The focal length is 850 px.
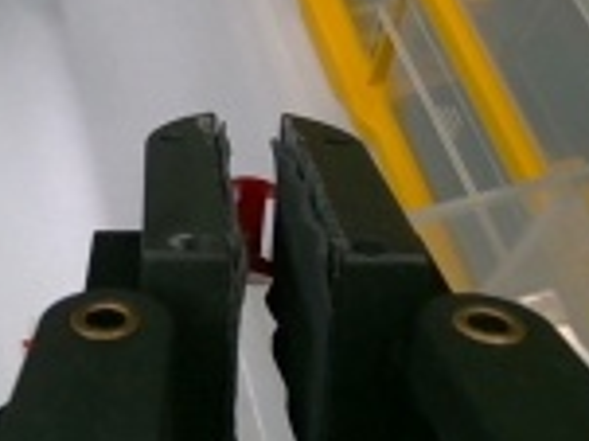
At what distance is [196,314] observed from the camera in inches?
3.06

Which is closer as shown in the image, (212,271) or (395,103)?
(212,271)

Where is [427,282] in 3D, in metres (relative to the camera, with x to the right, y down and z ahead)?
(0.011, 0.005, 0.079)

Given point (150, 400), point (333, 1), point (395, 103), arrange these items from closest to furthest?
point (150, 400), point (395, 103), point (333, 1)

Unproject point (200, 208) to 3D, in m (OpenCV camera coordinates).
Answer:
(-0.009, -0.001, 0.084)

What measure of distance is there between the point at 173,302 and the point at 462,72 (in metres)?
0.23

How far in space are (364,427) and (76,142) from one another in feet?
1.09

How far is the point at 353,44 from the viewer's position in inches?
15.63

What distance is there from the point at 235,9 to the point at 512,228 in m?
0.28

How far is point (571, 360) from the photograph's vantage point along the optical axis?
0.07 m

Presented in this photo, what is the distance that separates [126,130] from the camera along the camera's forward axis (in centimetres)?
39.5

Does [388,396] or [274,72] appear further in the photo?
[274,72]

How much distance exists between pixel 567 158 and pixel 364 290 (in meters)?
0.19

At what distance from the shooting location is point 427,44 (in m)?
0.31

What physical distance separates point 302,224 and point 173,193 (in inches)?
0.54

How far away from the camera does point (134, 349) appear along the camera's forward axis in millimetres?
67

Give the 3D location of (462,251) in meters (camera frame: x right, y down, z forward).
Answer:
(0.033, 0.006, 0.181)

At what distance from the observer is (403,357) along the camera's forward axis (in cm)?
7.8

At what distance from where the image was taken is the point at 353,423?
0.08 metres

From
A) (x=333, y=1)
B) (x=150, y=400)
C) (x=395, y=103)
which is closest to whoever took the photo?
(x=150, y=400)

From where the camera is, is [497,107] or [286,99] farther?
[286,99]

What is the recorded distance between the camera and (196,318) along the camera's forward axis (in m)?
0.08

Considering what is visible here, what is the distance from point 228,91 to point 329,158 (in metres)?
0.32
